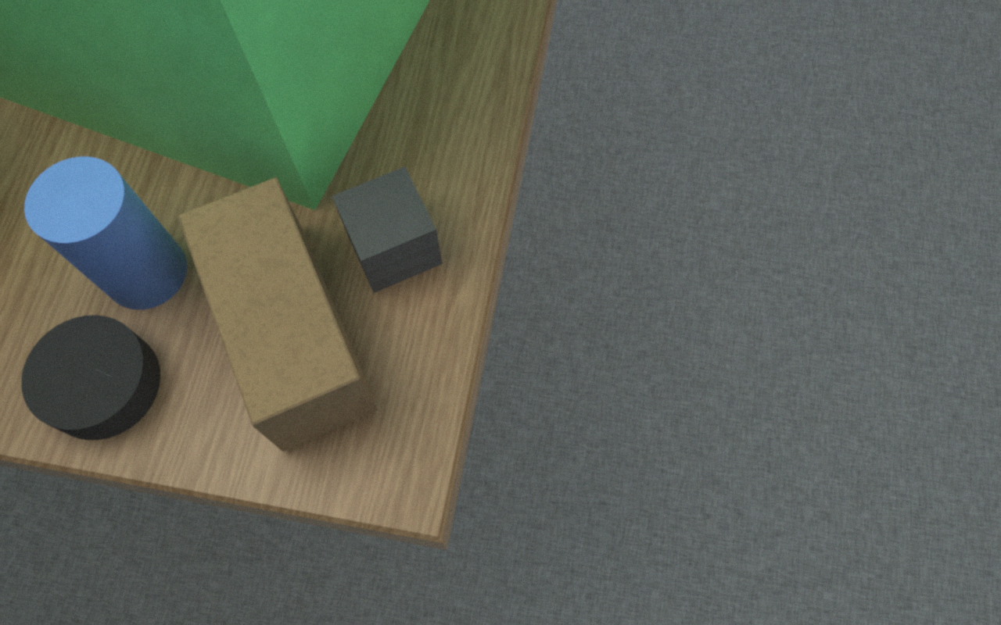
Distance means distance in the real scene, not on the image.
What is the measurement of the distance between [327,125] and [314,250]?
0.06m

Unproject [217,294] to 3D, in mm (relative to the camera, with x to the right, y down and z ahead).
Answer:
(-108, -7, 318)

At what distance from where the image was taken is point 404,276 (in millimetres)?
366

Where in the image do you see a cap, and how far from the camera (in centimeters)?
[91,377], 33.4 centimeters

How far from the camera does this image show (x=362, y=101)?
0.39 meters

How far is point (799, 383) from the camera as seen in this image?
1.02 m

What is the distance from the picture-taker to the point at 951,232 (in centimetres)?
109.9

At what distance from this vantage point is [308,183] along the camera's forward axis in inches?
14.36

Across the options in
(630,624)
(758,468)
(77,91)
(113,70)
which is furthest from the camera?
(758,468)

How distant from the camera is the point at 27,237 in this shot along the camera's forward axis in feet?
1.24

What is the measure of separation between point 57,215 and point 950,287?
3.491ft

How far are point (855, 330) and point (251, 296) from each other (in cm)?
91.2

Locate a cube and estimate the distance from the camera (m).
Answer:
(389, 229), 0.340 m

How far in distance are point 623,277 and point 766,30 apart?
46.3 cm

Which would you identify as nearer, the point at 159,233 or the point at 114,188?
the point at 114,188

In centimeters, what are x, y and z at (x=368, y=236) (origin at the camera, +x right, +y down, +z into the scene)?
(-5.4, -3.1, 33.9)

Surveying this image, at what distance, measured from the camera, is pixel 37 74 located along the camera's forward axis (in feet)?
1.20

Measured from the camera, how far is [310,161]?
359 mm

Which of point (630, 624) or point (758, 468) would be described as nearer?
point (630, 624)
